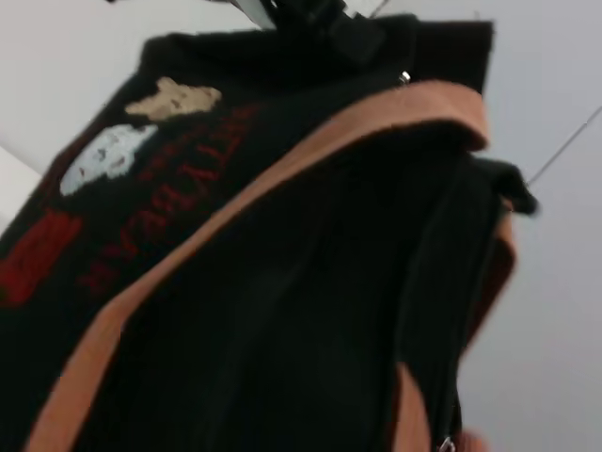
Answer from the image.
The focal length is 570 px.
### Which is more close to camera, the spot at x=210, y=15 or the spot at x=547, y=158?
spot at x=547, y=158

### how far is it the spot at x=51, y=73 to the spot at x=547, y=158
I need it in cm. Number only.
55.8

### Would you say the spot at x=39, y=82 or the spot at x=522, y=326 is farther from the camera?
spot at x=39, y=82

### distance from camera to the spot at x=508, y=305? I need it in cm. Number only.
55.6

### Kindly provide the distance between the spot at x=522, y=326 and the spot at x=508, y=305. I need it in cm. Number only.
2.3

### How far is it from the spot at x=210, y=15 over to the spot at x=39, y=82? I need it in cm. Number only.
21.2

